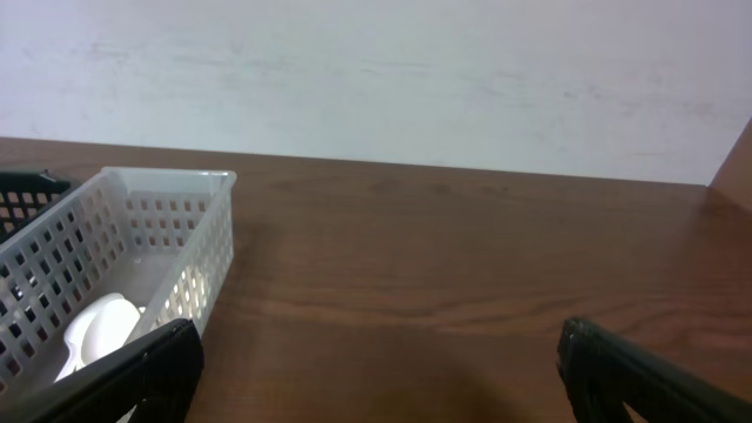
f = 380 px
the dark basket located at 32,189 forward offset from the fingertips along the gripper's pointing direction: 23.1 cm
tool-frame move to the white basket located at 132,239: left: 23.7 cm, then down: 10.9 cm, then forward: 25.2 cm
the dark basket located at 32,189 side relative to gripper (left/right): left
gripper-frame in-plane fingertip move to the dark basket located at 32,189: left: 29.7 cm, then down: 4.9 cm
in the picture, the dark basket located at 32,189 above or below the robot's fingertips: above
